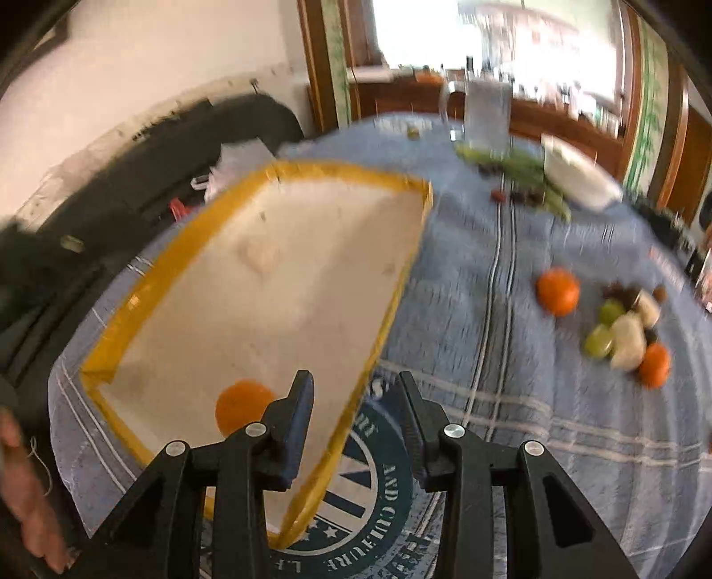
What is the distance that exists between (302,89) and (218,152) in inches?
32.93

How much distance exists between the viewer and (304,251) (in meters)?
0.234

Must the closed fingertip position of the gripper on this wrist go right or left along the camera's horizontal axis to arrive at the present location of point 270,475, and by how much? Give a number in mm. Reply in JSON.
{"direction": "left", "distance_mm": 24}

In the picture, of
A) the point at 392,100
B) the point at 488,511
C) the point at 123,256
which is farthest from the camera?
the point at 392,100

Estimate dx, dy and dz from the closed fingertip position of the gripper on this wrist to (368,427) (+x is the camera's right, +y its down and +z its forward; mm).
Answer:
(8, 28, 9)

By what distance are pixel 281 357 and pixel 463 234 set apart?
19.2 centimetres

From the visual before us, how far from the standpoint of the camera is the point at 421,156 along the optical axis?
1.205 feet

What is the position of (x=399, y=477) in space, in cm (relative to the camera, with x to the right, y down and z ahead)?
(2.4, 8.6, 11.8)

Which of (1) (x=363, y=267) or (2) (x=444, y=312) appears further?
(1) (x=363, y=267)

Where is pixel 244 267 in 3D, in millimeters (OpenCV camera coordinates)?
(-96, -35, 228)

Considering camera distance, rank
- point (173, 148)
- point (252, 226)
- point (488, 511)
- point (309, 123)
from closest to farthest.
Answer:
1. point (488, 511)
2. point (252, 226)
3. point (173, 148)
4. point (309, 123)

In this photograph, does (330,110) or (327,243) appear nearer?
(327,243)

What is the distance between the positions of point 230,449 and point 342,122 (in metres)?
1.650

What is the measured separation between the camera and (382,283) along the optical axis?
20.2 cm

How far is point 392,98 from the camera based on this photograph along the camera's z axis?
924 millimetres

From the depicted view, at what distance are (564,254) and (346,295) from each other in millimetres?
214

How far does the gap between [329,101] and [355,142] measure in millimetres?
1157

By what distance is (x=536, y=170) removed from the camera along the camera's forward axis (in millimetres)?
298

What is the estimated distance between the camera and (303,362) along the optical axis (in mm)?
166

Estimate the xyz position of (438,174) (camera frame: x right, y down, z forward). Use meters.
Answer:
(0.115, -0.176, 0.319)

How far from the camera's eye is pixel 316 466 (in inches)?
4.78

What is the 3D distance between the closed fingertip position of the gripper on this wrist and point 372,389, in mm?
27

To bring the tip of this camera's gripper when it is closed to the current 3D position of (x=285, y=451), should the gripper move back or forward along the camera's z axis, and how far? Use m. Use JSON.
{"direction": "back", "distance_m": 0.059}

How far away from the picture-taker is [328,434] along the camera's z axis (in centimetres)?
13.5

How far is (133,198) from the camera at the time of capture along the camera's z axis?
64.3 cm

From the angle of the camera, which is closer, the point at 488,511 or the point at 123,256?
the point at 488,511

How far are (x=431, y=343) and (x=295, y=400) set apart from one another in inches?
4.04
